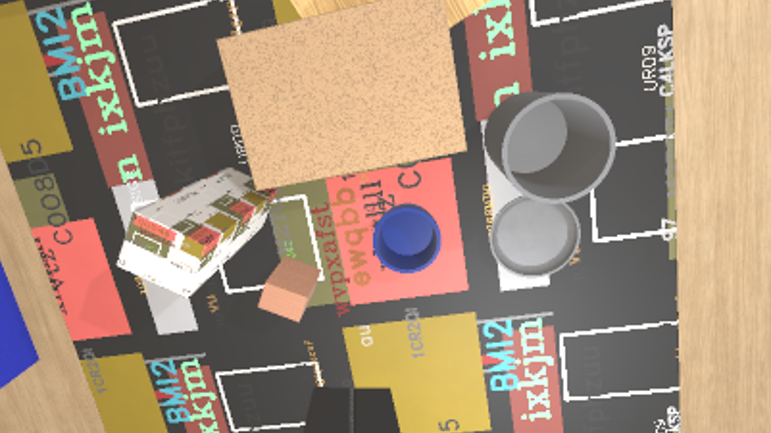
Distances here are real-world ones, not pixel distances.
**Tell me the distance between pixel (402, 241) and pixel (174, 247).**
23.5 cm

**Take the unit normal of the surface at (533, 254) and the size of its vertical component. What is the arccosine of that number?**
1 deg

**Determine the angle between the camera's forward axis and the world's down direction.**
15 deg

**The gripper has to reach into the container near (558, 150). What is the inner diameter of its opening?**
7.0 cm

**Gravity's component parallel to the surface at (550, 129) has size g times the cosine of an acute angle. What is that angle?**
90 deg

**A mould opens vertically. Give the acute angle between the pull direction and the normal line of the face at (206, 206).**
90 deg

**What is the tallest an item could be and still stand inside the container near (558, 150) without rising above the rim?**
10.5 cm

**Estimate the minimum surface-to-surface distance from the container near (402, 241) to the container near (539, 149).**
7.1 cm

